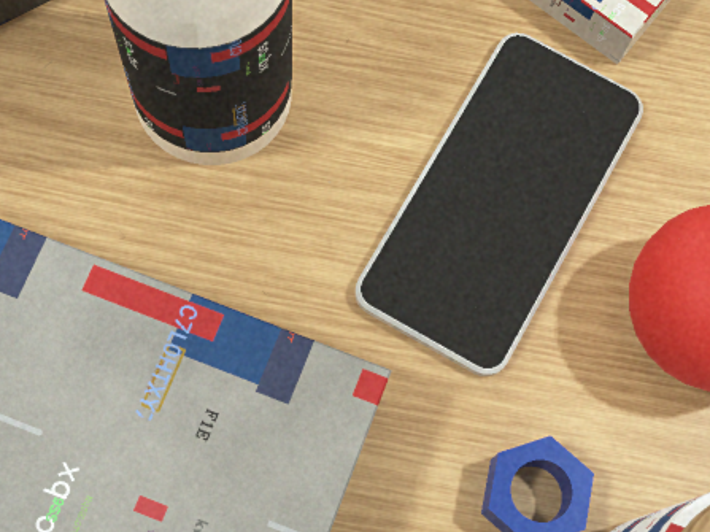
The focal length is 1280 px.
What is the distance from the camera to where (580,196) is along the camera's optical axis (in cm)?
54.8

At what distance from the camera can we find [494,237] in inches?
21.27

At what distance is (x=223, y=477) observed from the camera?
0.46 m

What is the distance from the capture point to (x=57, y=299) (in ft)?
1.56

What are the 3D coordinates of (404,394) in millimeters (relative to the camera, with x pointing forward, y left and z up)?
(528, -20, -53)

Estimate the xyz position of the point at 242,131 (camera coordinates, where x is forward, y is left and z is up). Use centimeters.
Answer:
(52.3, 4.6, 5.5)

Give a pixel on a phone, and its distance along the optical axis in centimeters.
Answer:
(499, 204), 54.5 centimeters

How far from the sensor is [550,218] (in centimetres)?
54.4

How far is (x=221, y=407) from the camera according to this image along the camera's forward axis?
18.37 inches

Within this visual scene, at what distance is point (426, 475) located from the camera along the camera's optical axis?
0.52 m

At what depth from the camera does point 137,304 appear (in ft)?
1.56

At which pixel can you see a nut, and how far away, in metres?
(566, 477), 0.504 metres
